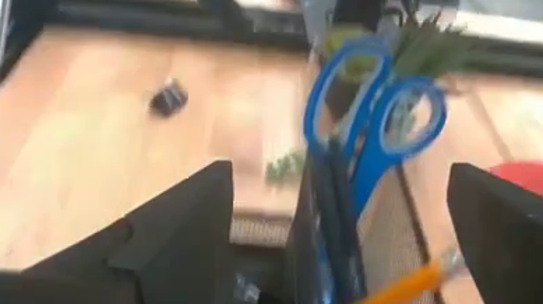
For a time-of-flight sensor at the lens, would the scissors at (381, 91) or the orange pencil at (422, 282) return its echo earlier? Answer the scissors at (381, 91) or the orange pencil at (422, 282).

the orange pencil

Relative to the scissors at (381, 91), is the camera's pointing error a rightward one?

no

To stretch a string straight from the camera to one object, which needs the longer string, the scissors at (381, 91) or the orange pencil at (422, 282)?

the scissors

